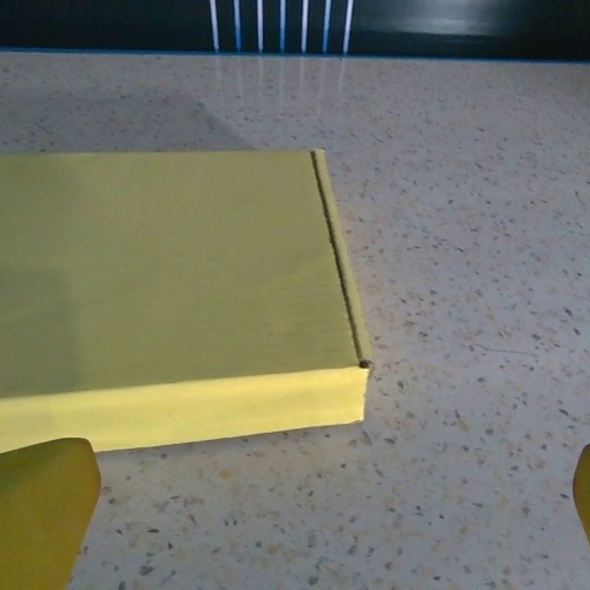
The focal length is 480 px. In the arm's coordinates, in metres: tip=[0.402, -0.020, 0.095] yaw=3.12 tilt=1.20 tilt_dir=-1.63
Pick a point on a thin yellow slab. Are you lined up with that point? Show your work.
Thin yellow slab: pixel (132, 300)
Spot straight below the gripper: (306, 567)
Gap right in the picture ~ -0.071 m
Gap up in the picture ~ 0.077 m
Picture right, in the arm's axes = (cos(yaw), sin(yaw)) = (cos(3.12), sin(3.12)) = (-1.000, 0.022)
Picture up, in the arm's axes = (-sin(yaw), cos(yaw)) = (-0.022, -1.000)
Move = gap right * picture right + gap up * picture up = -0.071 * (-1.000, 0.022) + 0.077 * (-0.022, -1.000) = (0.069, -0.079) m
New position = tip + move = (0.402, -0.020) + (0.069, -0.079) = (0.471, -0.099) m
Length of the move = sqrt(0.069**2 + (-0.079)**2) = 0.105 m
Lined up (within 0.02 m)? 0.105 >= 0.02, so no
